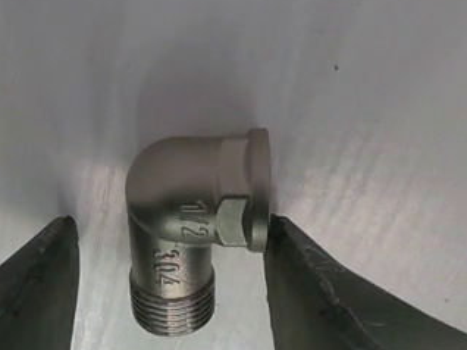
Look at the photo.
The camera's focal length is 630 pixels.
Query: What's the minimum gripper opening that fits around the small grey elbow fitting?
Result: Edge to edge, the small grey elbow fitting spans 3.0 cm.
